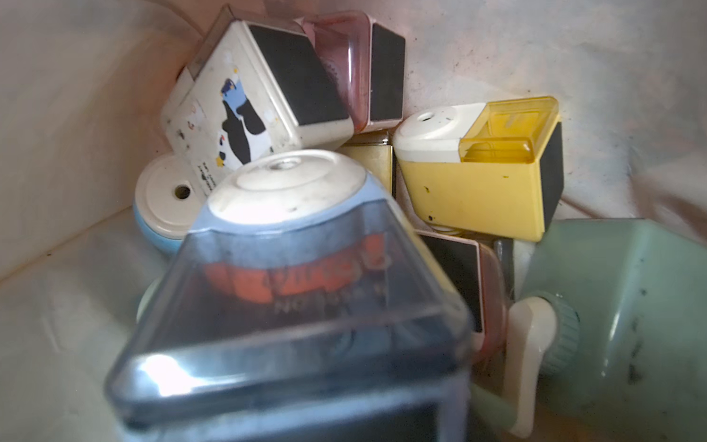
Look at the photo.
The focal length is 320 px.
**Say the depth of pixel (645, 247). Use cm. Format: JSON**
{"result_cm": 14.3}

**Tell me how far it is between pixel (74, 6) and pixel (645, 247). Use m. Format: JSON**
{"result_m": 0.208}

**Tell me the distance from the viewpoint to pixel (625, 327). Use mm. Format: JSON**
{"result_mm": 139}

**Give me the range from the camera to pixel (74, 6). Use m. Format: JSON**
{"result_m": 0.069}

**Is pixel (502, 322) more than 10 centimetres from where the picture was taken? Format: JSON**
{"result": true}

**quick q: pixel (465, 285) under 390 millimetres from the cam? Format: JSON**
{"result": true}

